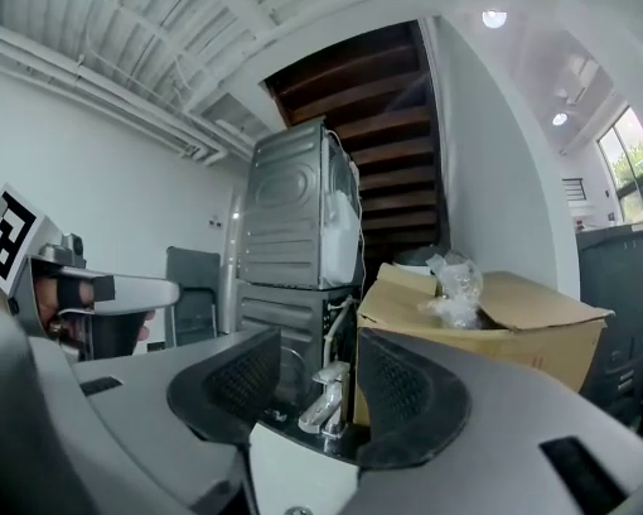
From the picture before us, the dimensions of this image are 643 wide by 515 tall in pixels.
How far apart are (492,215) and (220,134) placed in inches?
92.14

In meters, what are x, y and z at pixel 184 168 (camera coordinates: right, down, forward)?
(-1.645, -1.012, 1.838)

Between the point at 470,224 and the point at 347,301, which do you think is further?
the point at 470,224

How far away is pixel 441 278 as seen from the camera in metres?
0.44

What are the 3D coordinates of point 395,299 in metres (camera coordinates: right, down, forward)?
(0.237, 0.140, 0.594)

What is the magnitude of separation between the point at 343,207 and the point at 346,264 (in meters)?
0.28

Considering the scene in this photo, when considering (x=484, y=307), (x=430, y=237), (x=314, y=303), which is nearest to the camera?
(x=484, y=307)

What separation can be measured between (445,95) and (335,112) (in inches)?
37.14

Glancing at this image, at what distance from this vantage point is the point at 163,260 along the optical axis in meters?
1.68

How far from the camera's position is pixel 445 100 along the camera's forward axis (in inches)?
42.98

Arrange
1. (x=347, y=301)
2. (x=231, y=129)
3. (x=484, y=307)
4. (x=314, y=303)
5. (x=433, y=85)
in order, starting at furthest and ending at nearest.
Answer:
(x=231, y=129)
(x=433, y=85)
(x=347, y=301)
(x=314, y=303)
(x=484, y=307)

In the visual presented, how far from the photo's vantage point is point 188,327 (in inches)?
68.49

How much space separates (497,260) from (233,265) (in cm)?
266.2

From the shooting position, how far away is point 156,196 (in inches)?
62.61

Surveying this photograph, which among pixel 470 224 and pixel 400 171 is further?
pixel 400 171

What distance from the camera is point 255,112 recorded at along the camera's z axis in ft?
4.61

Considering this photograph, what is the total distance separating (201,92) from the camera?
106.2cm

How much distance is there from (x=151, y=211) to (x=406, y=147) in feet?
8.40

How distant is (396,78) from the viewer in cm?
101.8

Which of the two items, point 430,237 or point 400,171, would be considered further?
point 430,237

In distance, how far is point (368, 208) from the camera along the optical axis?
2.02 m

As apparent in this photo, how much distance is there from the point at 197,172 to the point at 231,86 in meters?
1.26

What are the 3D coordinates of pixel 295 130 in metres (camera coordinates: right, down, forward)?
(-0.142, -0.672, 0.879)
